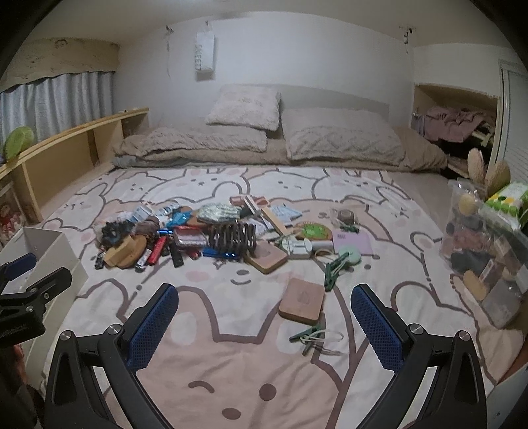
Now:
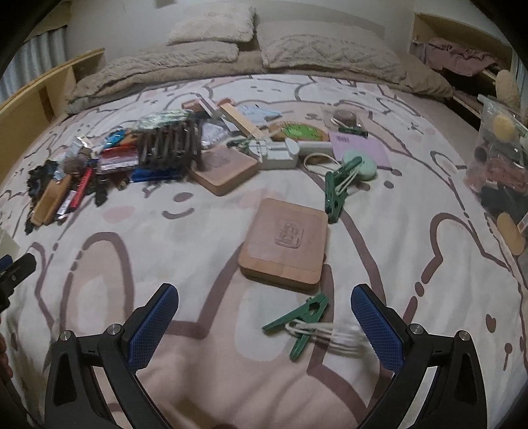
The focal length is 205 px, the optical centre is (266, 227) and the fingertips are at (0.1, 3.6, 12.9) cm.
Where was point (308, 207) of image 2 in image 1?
[315, 283]
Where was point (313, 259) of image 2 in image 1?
[315, 309]
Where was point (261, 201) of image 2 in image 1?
[289, 279]
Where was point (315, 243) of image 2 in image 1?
[317, 301]
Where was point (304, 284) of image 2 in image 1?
[310, 320]
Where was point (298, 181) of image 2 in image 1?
[310, 267]
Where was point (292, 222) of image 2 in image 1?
[306, 291]
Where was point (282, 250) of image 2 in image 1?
[300, 304]
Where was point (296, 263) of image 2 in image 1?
[307, 310]
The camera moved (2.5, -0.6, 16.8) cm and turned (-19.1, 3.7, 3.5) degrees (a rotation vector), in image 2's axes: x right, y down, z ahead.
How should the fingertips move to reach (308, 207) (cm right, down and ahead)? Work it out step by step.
In image 1: (315, 283)
Lens distortion: small
With the camera's turn undone = (315, 283) rotated by (19.1, -3.7, -3.5) degrees = (301, 211)
Shift in x = 301 - 308 = -7 px, too small to triangulate
Estimated depth: about 18.4 cm
Right of the camera = (x - centre x) * depth / focal length = (308 - 266) * 18.4 / 205 = 3.8 cm
Down from the camera = (y - centre y) * depth / focal length = (207 - 227) * 18.4 / 205 = -1.8 cm
Offset = (right, down, depth) - fingertips = (3.8, -1.8, 18.4) - (0.1, 3.6, 12.9) = (3.7, -5.4, 5.5) cm
Is that point where the fingertips would close? no
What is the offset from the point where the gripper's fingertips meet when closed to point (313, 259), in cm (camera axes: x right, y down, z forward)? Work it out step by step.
In image 1: (315, 309)
Lens distortion: too large to triangulate
Estimated depth: about 15.2 cm
Right of the camera: about 3.6 cm
Down from the camera: about 2.5 cm
Offset = (right, down, depth) - fingertips = (3.6, 2.5, 15.2) - (0.1, 3.6, 12.9) = (3.5, -1.1, 2.3) cm
Is that point where the fingertips would close? no
